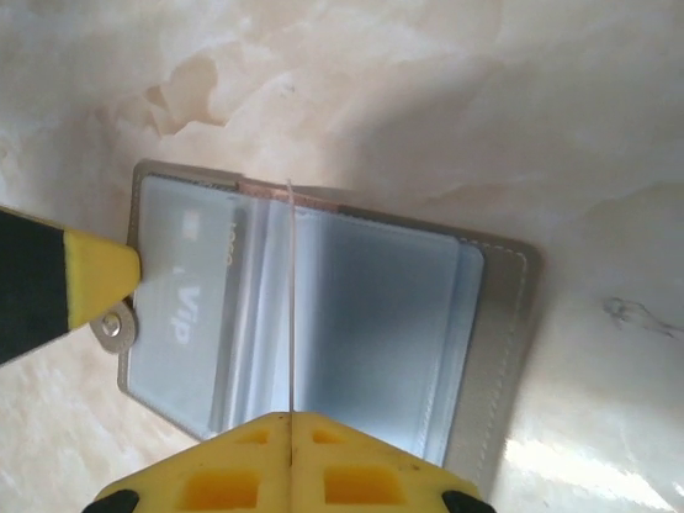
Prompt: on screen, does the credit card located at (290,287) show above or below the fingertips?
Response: Above

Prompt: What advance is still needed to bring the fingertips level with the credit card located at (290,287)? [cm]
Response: 5.8 centimetres

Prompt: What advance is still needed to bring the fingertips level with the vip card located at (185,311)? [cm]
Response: 8.8 centimetres

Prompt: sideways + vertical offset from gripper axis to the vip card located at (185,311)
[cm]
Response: Left: 4.0 centimetres / down: 2.7 centimetres

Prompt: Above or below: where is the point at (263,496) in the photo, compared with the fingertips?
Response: Below

